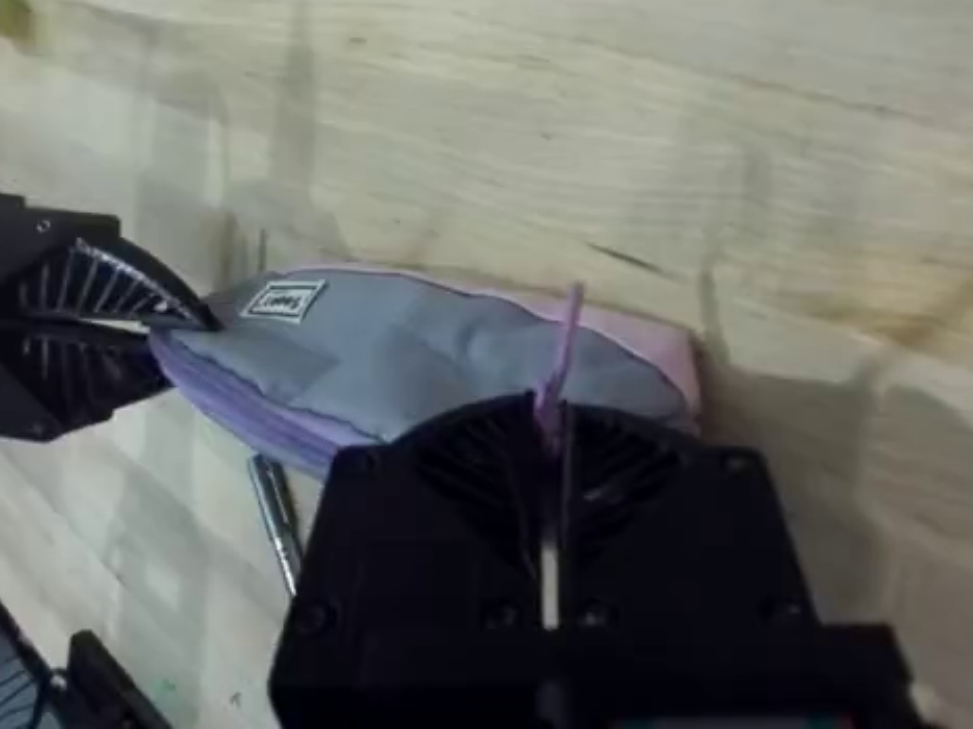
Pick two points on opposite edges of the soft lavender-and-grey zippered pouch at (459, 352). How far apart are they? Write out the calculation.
Real span ≈ 17.2 cm
Opposite edges: (179, 389), (669, 326)
Span in the image = √((669 − 179)² + (389 − 326)²) = 494 px
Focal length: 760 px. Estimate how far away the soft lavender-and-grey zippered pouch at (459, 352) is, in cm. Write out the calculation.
Depth = focal length × real span / span in the image = 760 × 17.2 / 494 = 26.5 cm
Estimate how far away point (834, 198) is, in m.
0.231
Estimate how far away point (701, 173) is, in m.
0.256
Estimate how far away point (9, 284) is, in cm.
28.5
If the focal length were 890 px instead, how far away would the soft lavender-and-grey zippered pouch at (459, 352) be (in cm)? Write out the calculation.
Depth = focal length × real span / span in the image = 890 × 17.2 / 494 = 31.0 cm
